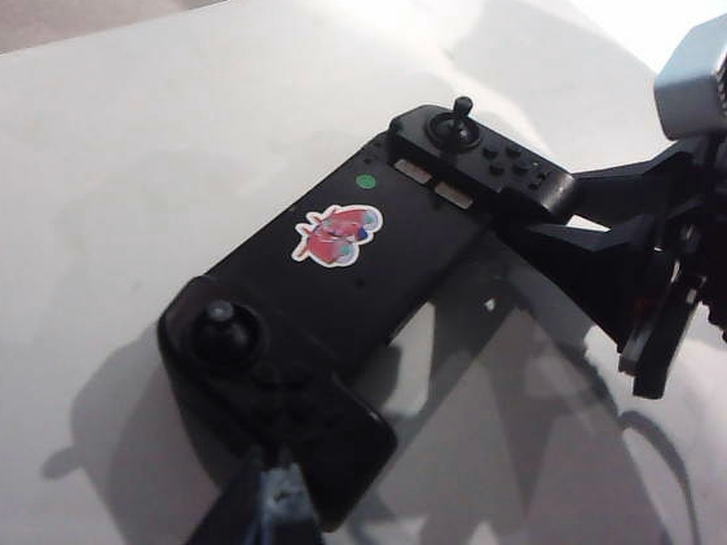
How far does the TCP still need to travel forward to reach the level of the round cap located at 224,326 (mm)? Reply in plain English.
115 millimetres from the fingertips.

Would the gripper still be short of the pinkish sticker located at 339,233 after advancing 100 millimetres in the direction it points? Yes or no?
yes

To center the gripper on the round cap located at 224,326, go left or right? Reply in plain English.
Looks like left.

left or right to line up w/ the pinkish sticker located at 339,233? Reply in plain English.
Going by the photo, right.

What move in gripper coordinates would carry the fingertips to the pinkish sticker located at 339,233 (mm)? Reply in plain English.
It's 15 millimetres to the right, 57 millimetres down and 183 millimetres forward in the gripper's frame.

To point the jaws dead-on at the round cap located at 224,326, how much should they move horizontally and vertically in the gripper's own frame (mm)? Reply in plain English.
In the gripper's own frame, pointing the fingers straight at the round cap located at 224,326 calls for a shift of 30 millimetres to the left and 60 millimetres down.

